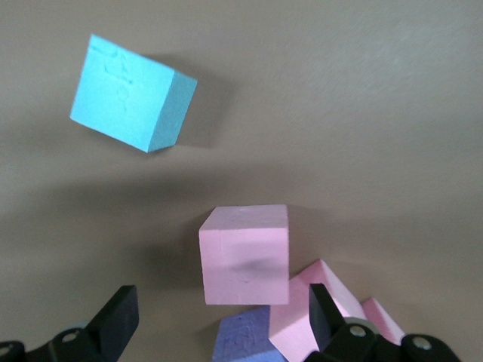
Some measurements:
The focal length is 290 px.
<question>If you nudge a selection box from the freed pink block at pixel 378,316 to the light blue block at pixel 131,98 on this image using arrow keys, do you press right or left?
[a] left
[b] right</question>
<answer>a</answer>
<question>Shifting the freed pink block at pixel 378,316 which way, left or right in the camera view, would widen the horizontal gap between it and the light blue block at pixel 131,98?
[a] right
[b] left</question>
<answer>a</answer>
